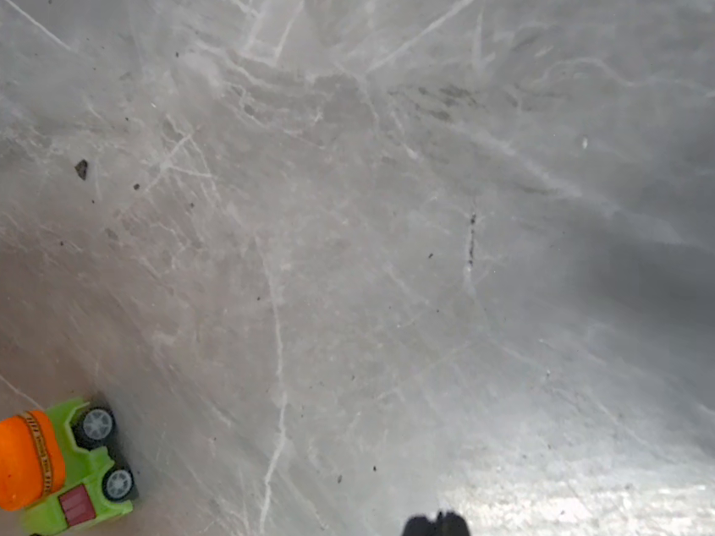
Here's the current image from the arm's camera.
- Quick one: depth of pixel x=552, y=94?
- 126 millimetres.
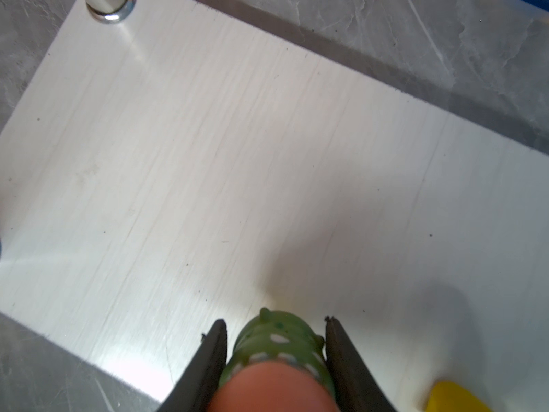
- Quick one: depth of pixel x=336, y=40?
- 204 millimetres.
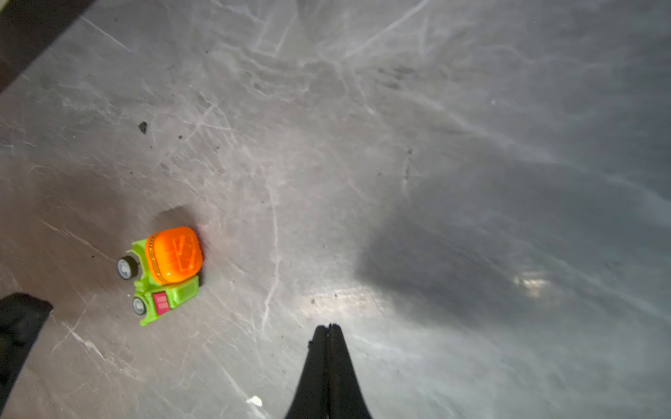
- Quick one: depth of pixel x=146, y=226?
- 168 millimetres.
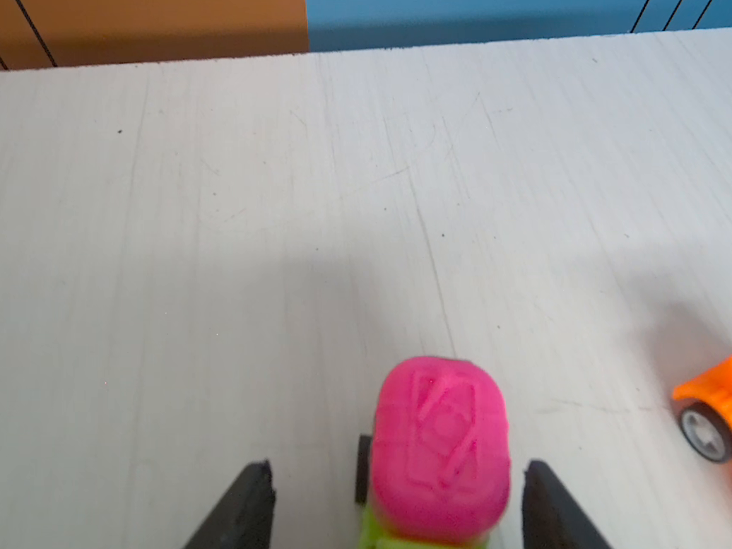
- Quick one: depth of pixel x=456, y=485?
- 84 millimetres.
